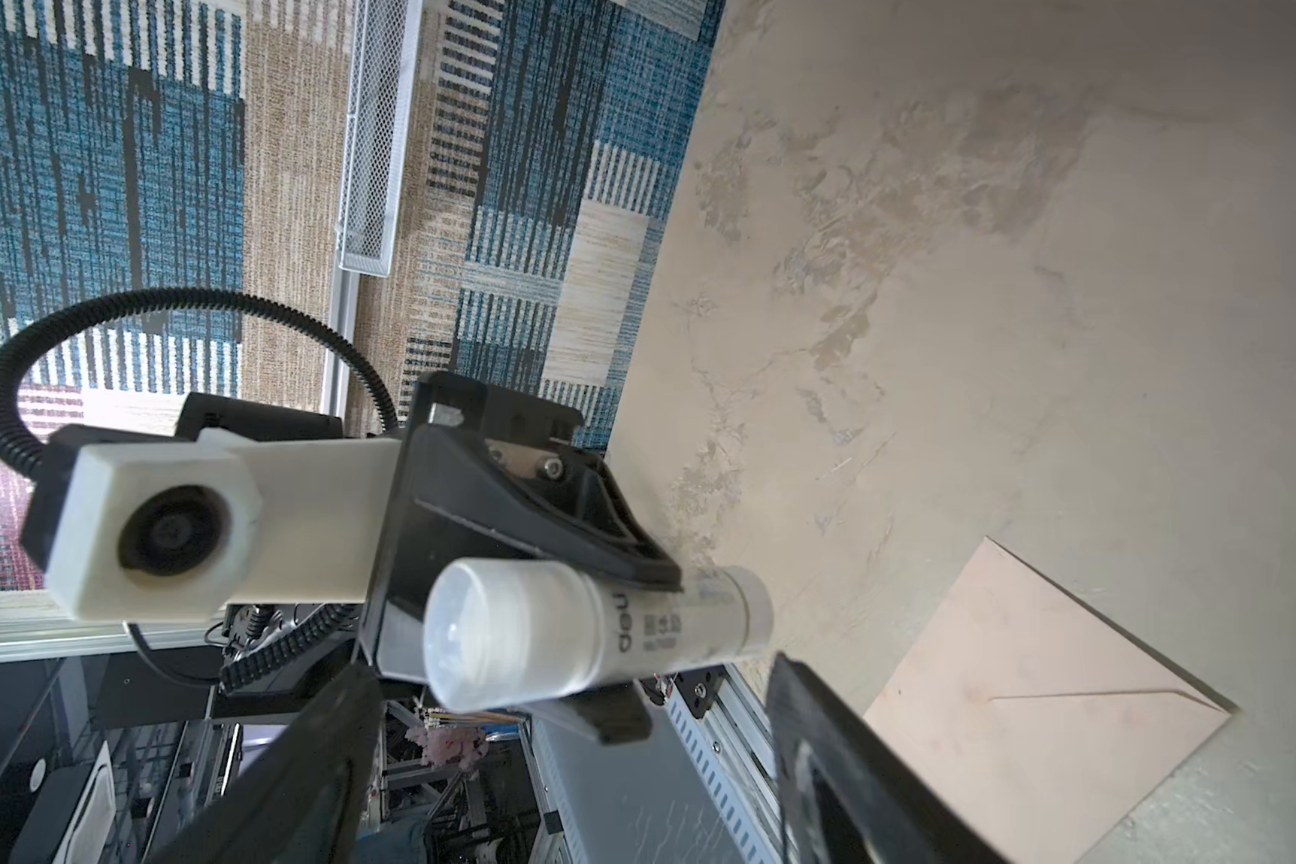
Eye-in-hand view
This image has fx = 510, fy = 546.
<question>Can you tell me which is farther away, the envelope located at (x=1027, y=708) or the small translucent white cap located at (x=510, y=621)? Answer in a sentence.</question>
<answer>Of the envelope located at (x=1027, y=708) and the small translucent white cap located at (x=510, y=621), the more remote from the camera is the envelope.</answer>
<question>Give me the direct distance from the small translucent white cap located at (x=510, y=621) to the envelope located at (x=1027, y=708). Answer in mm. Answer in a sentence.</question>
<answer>The actual distance between the small translucent white cap located at (x=510, y=621) and the envelope located at (x=1027, y=708) is close to 358 mm.</answer>
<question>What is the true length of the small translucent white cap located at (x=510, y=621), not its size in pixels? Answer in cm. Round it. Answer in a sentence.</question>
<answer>The object referred to as the small translucent white cap located at (x=510, y=621) is roughly 3 cm long.</answer>
